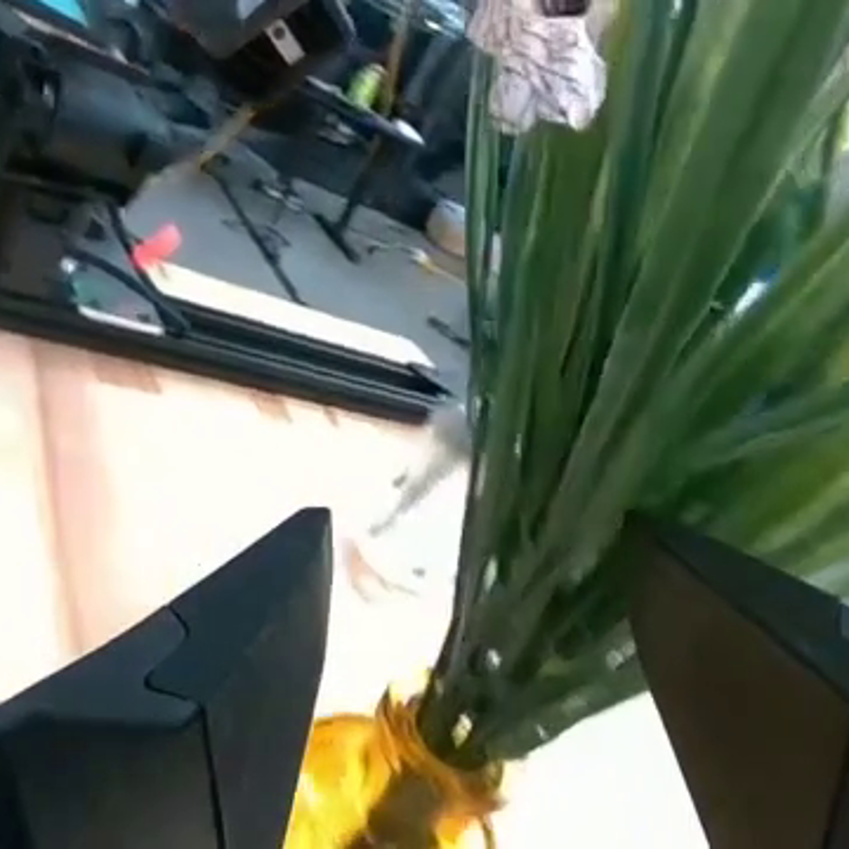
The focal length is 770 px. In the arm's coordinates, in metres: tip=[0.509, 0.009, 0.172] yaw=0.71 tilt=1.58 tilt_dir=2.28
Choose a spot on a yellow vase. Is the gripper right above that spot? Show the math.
Yellow vase: pixel (406, 779)
Where the gripper would land: (497, 547)
Offset right in the picture ≈ 0.014 m (as if seen from straight overhead; perspective puts the point's pixel left of the landing spot)
Offset up in the picture ≈ 0.013 m (as if seen from straight overhead; perspective puts the point's pixel below the landing spot)
Picture right, in the arm's axes = (cos(yaw), sin(yaw)) = (cos(0.71), sin(0.71)) = (0.758, 0.652)
Picture up, in the arm's axes = (-sin(yaw), cos(yaw)) = (-0.652, 0.758)
Move = offset right · picture right + offset up · picture up = 0.014 · (0.758, 0.652) + 0.013 · (-0.652, 0.758) = (0.002, 0.019) m
New position = tip + move = (0.509, 0.009) + (0.002, 0.019) = (0.511, 0.028) m
Length of the move = √(0.002² + 0.019²) = 0.019 m
Lined up (within 0.02 m)? 0.019 < 0.02, so yes
